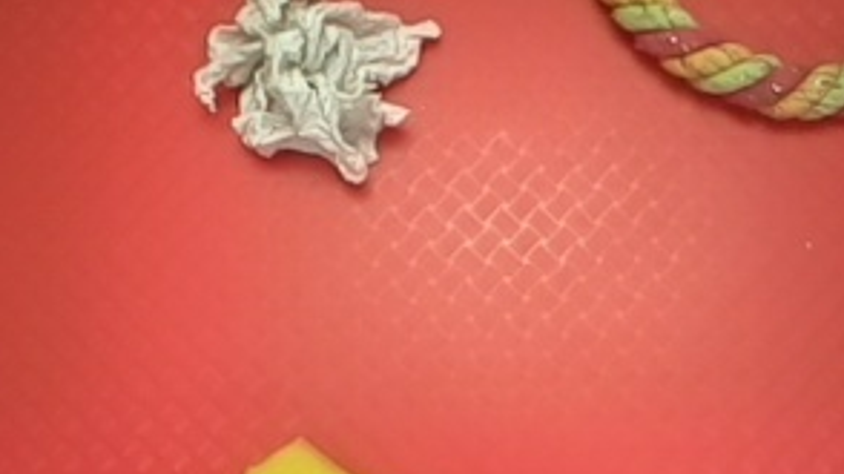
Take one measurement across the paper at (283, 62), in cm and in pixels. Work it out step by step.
Real span ~ 6.8 cm
Edge pixels: (210, 33), (407, 113)
Apparent span = sqrt((407 - 210)**2 + (113 - 33)**2) = 213 px
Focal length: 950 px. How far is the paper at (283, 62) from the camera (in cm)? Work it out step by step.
Distance = focal length * real span / apparent span = 950 * 6.8 / 213 = 30.3 cm
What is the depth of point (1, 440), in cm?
28.5
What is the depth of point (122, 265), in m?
0.292
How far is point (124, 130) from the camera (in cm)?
29.6
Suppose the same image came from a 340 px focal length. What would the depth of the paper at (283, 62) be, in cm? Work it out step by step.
Distance = focal length * real span / apparent span = 340 * 6.8 / 213 = 10.9 cm
